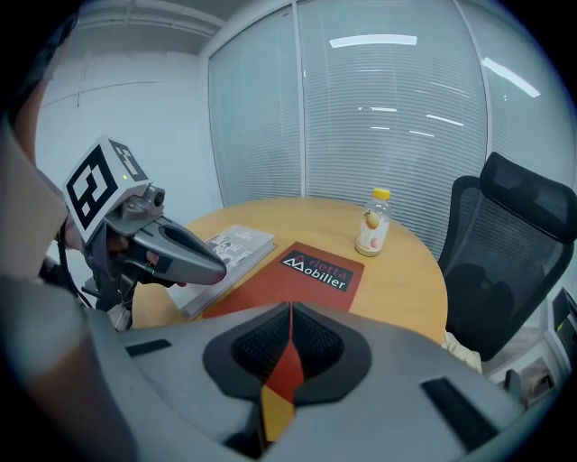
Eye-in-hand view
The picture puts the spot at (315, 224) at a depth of 510 millimetres.
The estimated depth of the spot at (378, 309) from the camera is 191 millimetres.
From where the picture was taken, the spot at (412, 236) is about 399 millimetres away.
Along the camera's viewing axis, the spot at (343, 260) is 263 millimetres out.
